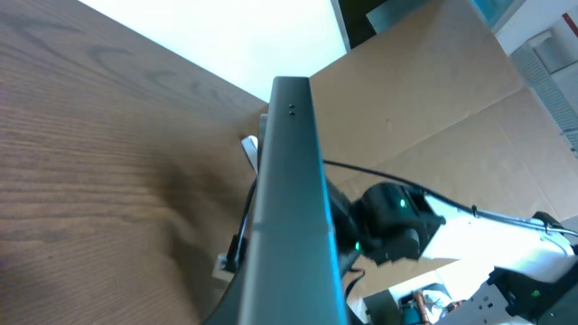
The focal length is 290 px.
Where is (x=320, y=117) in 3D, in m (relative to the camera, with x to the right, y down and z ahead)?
(0.110, -0.173, 1.129)

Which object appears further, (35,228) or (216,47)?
(216,47)

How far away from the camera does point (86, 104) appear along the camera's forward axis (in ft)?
1.174

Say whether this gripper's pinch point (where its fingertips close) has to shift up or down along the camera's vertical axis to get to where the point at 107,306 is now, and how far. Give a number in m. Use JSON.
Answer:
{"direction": "down", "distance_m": 0.097}

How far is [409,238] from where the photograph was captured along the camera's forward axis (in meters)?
0.292

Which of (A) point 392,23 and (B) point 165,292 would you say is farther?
(A) point 392,23

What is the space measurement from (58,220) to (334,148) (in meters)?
0.927

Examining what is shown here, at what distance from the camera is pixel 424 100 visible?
3.307ft

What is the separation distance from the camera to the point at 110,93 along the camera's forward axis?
408 mm

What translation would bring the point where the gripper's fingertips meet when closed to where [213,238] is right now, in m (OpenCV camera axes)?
(-0.120, 0.084, 0.361)

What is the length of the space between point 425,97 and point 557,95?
8.801 feet

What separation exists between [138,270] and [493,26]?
2591 mm

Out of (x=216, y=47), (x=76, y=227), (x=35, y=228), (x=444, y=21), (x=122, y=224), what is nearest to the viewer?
(x=35, y=228)

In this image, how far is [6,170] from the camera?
9.71 inches

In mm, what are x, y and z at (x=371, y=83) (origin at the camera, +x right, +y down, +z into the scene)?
(292, -291, 1071)

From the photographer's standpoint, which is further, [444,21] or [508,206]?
[444,21]

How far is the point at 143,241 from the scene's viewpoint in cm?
33.5

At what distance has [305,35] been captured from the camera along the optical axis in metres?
0.852

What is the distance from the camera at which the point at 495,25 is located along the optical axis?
201.8 centimetres

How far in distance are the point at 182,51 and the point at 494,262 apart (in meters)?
0.692

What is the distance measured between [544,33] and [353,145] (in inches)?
111.59

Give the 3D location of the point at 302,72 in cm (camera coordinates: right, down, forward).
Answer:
(4.2, -33.0, 107.4)

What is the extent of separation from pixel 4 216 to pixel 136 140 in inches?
7.67

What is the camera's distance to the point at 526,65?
2874 mm

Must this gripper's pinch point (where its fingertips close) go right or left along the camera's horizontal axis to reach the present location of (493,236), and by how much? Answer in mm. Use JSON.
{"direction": "right", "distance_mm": 221}

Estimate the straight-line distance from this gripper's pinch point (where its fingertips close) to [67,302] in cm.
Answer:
24.6

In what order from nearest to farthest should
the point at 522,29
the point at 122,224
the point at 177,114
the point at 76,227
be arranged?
1. the point at 76,227
2. the point at 122,224
3. the point at 177,114
4. the point at 522,29
